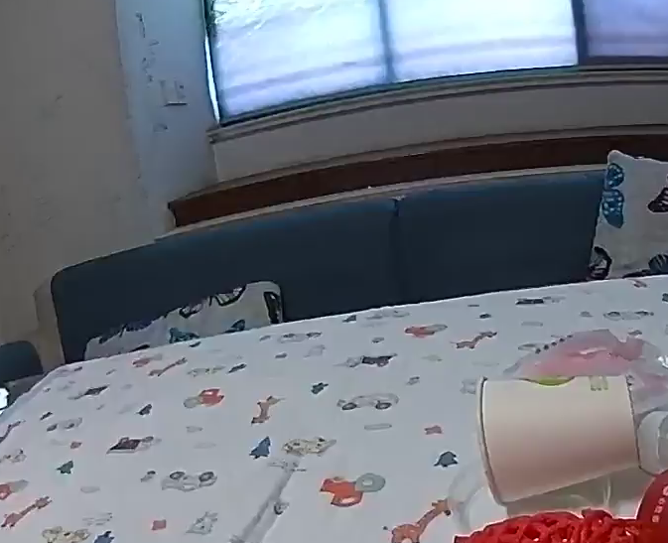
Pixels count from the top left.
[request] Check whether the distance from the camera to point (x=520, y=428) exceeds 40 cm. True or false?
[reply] False
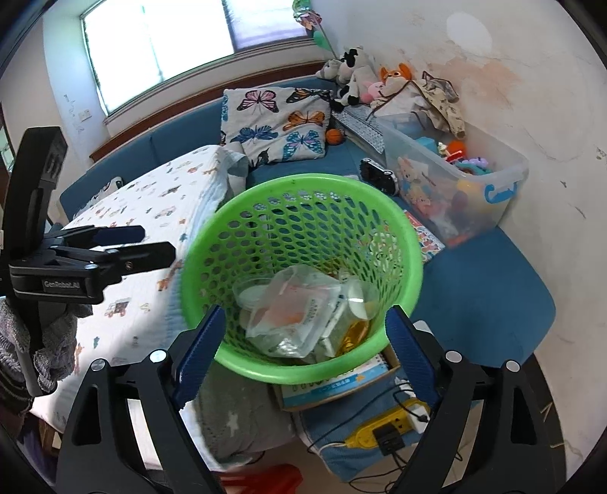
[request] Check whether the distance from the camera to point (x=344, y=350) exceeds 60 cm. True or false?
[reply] False
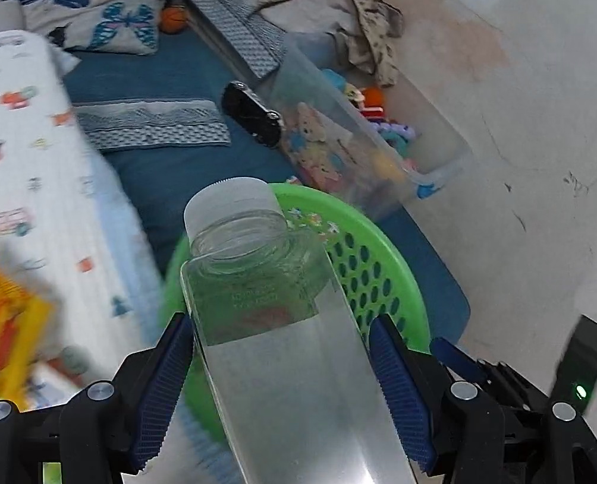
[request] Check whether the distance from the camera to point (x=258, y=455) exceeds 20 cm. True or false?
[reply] False
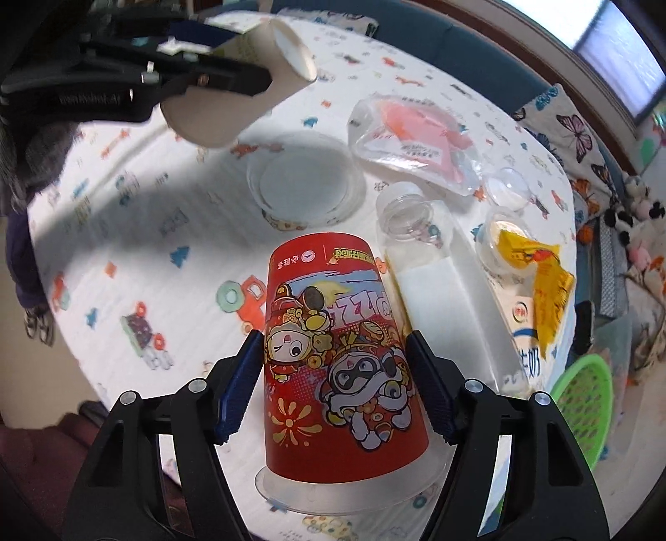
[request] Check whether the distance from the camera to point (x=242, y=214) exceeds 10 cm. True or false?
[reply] True
